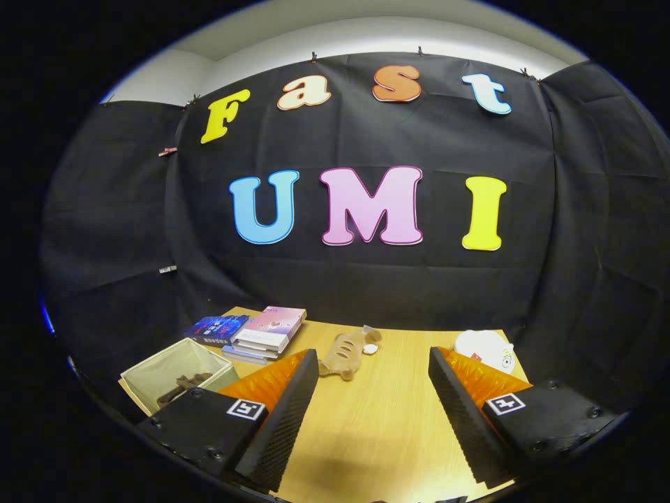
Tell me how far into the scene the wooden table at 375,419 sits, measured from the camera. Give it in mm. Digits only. 360
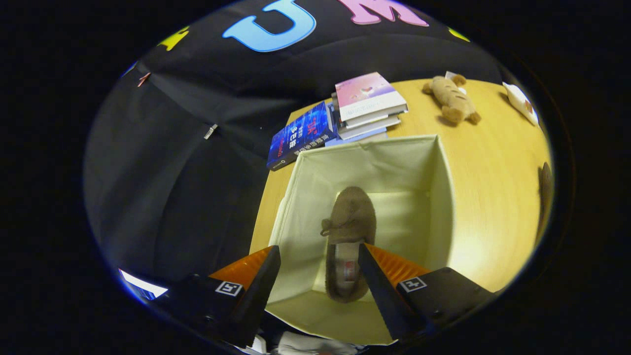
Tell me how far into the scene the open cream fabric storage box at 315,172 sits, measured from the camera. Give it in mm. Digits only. 272
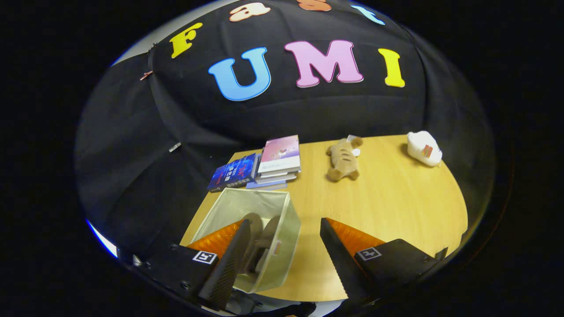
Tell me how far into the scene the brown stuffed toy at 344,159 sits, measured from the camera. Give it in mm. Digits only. 507
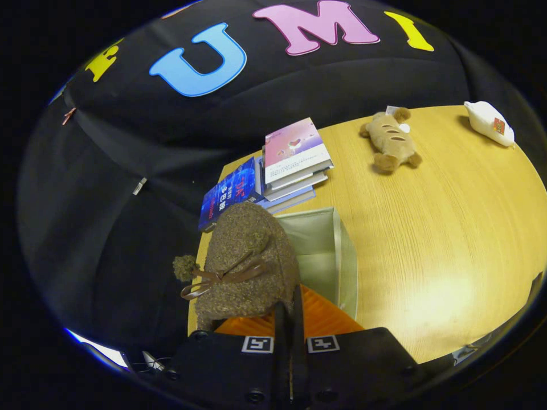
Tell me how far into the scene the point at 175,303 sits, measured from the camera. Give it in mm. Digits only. 688
